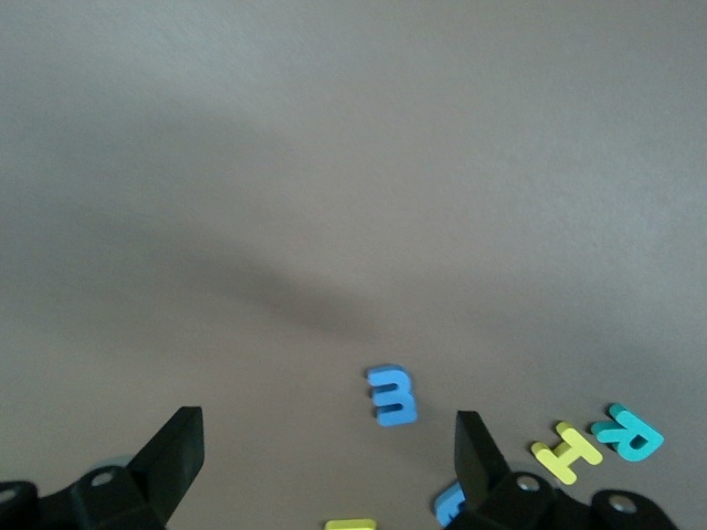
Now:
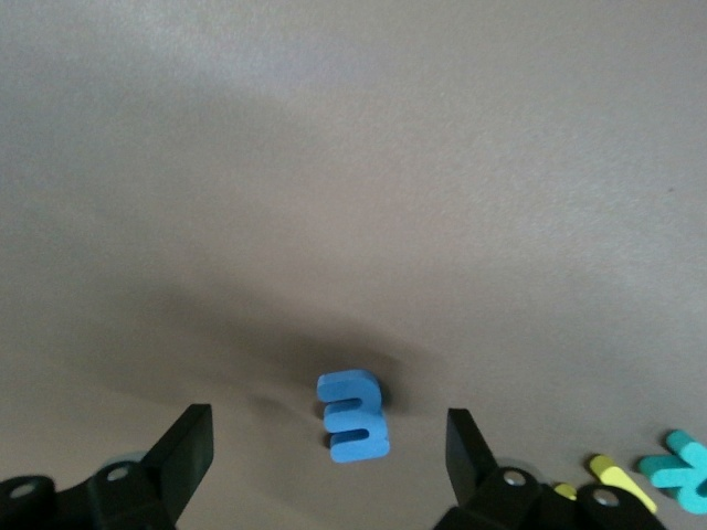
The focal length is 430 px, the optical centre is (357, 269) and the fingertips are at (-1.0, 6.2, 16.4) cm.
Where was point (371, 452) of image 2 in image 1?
[405, 419]
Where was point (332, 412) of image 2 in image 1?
[378, 393]
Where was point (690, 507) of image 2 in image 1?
[627, 456]
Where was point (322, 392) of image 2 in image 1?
[371, 380]
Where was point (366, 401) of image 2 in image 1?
[400, 385]
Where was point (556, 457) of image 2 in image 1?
[531, 423]
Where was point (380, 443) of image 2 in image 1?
[410, 413]
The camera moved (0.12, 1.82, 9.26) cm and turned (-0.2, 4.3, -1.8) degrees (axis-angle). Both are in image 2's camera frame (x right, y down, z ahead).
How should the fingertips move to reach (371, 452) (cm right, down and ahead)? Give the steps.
Same point in image 1: (405, 419)
Lens distortion: small
Without the rotation = (405, 419) rotated by (0.2, -4.3, 1.8) degrees = (368, 417)
Shift in y = 417 − 452 = -35 px
Pixels from centre = 417 − 269 = 148 px
Depth = (focal length × move down − pixels from centre × move ahead) / shift = (430 × 1.82 − 148 × 9.26) / (-35) = (782.6 − 1370.48) / (-35) = -587.88 / (-35) = 16.8 cm
Right of the camera = (x − centre x) × depth / focal length = (371 − 357) × 16.8 / 430 = 0.5 cm
Down from the camera = (y − centre y) × depth / focal length = (452 − 269) × 16.8 / 430 = 7.1 cm
From the fingertips = (right, down, depth) − fingertips = (0.5, 7.1, 16.8) − (-1.0, 6.2, 16.4) = (1.5, 0.9, 0.4) cm
Between the fingers? maybe
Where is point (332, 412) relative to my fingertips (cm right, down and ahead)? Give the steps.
Same point in image 1: (378, 393)
Lens distortion: small, but the point shifts too little to triangulate reliably
Depth ≈ 16.7 cm
Right of the camera = (x − centre x) × depth / focal length = (332 − 357) × 16.7 / 430 = -1.0 cm
Down from the camera = (y − centre y) × depth / focal length = (412 − 269) × 16.7 / 430 = 5.6 cm
From the fingertips = (right, down, depth) − fingertips = (-1.0, 5.6, 16.7) − (-1.0, 6.2, 16.4) = (0.0, -0.6, 0.3) cm
Between the fingers? yes
